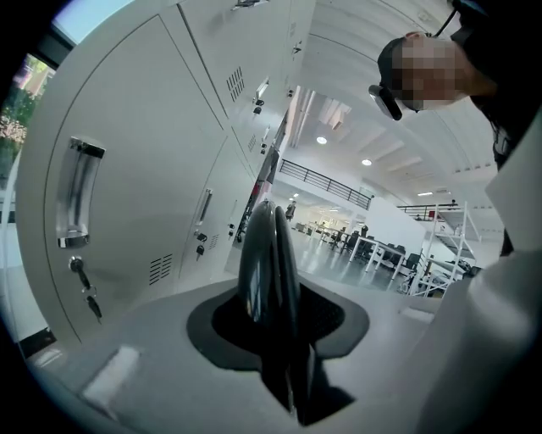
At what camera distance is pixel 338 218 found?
6444 millimetres

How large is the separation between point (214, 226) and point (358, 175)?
8.35 m

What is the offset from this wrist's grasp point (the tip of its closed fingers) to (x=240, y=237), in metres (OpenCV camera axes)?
(-0.389, 0.251, 1.449)

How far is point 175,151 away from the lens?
16.2 centimetres

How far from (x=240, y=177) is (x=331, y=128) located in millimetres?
7115

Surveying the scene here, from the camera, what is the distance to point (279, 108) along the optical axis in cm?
63.2

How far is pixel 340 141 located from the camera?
238.04 inches

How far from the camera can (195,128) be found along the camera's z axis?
178 mm

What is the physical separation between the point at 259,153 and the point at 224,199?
360 millimetres

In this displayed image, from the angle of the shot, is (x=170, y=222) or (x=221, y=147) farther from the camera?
(x=221, y=147)

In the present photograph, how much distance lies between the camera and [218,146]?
0.28 meters

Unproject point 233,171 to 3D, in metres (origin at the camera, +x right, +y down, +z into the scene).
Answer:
(-0.134, -0.147, 0.427)

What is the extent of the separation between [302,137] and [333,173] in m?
2.77

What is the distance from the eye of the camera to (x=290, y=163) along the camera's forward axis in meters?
7.21

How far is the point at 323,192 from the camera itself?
6792 mm

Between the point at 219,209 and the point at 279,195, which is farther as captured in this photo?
the point at 279,195

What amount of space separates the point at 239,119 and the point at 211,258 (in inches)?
21.45

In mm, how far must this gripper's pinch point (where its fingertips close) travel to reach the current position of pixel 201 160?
258

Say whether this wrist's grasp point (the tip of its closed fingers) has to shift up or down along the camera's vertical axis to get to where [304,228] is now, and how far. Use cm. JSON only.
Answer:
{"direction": "down", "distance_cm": 69.6}

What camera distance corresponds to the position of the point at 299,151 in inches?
278.85

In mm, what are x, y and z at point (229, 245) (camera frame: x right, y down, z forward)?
(-270, 208, 799)

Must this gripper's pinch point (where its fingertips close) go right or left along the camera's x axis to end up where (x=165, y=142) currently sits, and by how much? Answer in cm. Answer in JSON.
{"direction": "left", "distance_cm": 15.7}

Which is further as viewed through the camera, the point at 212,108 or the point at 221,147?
the point at 221,147

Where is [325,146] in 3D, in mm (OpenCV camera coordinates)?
(3162, -3931, 6649)

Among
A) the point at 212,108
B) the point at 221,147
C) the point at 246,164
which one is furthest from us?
the point at 246,164

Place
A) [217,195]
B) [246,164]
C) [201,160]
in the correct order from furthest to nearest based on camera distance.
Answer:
[246,164], [217,195], [201,160]

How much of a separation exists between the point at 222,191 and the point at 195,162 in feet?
0.61
